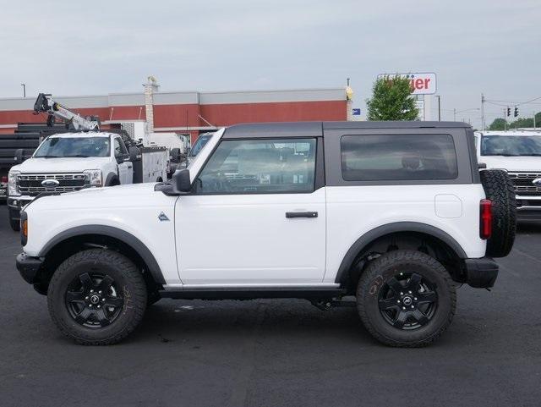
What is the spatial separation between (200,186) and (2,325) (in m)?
2.61

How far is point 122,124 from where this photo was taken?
111 feet

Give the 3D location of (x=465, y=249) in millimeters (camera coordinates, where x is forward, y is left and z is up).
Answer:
(6098, -1648, -386)

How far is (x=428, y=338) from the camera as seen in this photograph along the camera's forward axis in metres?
6.12

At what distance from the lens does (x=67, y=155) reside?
624 inches

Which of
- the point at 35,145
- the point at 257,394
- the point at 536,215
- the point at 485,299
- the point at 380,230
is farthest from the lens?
the point at 35,145

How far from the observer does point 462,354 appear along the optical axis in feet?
19.8

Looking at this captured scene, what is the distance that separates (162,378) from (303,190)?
196 cm

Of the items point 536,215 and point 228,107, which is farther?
point 228,107

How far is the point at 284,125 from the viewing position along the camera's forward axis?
6.39 metres

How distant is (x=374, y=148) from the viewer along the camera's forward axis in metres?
6.28

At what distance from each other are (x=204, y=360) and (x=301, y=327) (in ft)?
4.55

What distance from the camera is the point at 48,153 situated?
1591cm

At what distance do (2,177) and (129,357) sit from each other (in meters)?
15.1

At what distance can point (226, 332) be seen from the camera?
684cm

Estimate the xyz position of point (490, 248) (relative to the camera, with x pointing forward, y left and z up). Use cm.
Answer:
(644, -197, -40)

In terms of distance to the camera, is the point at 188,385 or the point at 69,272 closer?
the point at 188,385

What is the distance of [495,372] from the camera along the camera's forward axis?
5535 millimetres

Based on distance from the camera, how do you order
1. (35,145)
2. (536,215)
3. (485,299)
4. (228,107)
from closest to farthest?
(485,299)
(536,215)
(35,145)
(228,107)

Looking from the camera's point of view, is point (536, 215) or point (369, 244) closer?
point (369, 244)

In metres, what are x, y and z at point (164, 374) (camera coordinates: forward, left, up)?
(5.55, 0.82, -1.31)

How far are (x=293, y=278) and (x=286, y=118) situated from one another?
136 feet

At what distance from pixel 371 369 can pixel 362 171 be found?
1.69 meters
